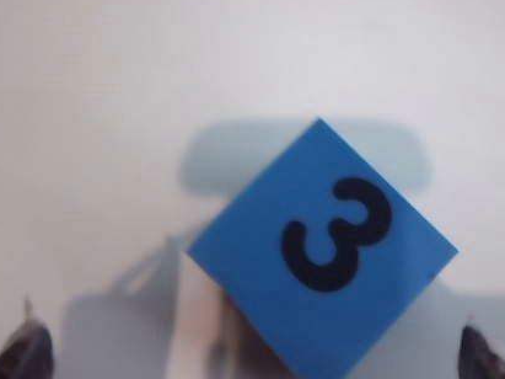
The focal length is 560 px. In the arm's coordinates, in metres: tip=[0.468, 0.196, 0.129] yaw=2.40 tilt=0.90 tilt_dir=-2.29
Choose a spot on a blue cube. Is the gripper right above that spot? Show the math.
Blue cube: at (324, 255)
Spot straight below the gripper: (273, 335)
Error right in the picture ≈ 0.012 m
Error up in the picture ≈ 0.019 m
Picture right, in the arm's axes = (cos(yaw), sin(yaw)) = (cos(2.40), sin(2.40)) = (-0.737, 0.675)
Picture up, in the arm's axes = (-sin(yaw), cos(yaw)) = (-0.675, -0.737)
Move = error right * picture right + error up * picture up = 0.012 * (-0.737, 0.675) + 0.019 * (-0.675, -0.737) = (-0.022, -0.006) m
New position = tip + move = (0.468, 0.196) + (-0.022, -0.006) = (0.446, 0.190) m
Distance to move = sqrt((-0.022)^2 + (-0.006)^2) = 0.023 m
Lined up (within 0.02 m)? 0.023 >= 0.02, so no
